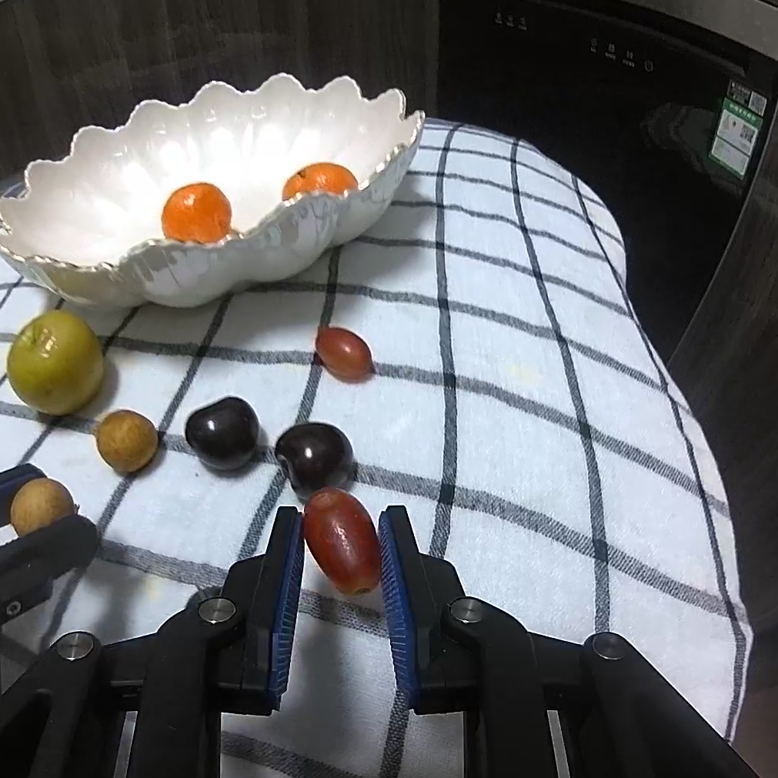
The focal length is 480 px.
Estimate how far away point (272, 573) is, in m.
0.090
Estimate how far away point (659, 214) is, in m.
0.397
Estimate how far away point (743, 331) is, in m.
0.329
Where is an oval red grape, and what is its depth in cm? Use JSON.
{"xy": [339, 530], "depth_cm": 11.3}
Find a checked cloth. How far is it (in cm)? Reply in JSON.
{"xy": [519, 412], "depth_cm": 18.4}
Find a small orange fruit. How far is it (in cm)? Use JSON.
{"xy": [198, 211], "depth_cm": 23.7}
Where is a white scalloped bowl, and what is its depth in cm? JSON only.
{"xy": [83, 232], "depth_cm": 29.3}
